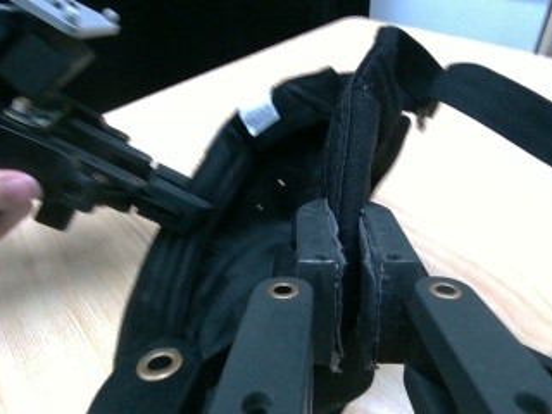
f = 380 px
Relative to the camera, point x=88, y=109 sits at a depth of 24.1 cm.
Point x=163, y=316 and point x=447, y=206 are 20.3 cm apart.
From the viewpoint of this photo, point x=238, y=85 is 46.1 cm away.
Of the pair point x=447, y=206 and point x=380, y=218, the one farther out is point x=447, y=206.
From where the picture was taken, point x=163, y=316 is about 18.3 cm away.
